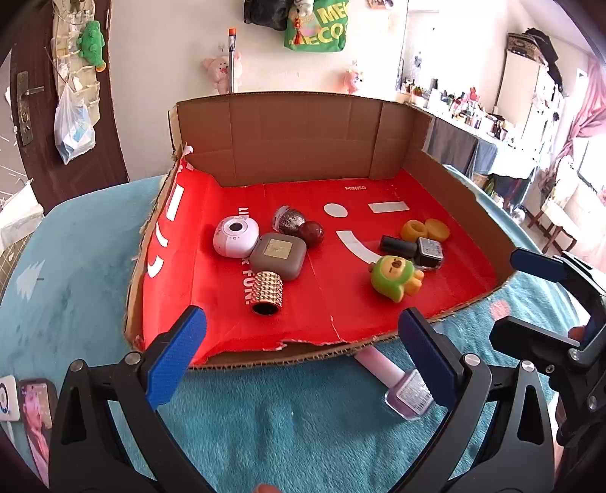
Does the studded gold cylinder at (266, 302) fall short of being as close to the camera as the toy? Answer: no
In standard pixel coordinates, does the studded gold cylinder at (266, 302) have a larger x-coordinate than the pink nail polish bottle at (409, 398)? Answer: no
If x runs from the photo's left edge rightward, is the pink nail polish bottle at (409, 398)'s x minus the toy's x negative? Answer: no
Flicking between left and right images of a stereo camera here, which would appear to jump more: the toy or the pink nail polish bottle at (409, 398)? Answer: the pink nail polish bottle
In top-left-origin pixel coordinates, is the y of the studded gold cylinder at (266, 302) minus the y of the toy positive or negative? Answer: positive
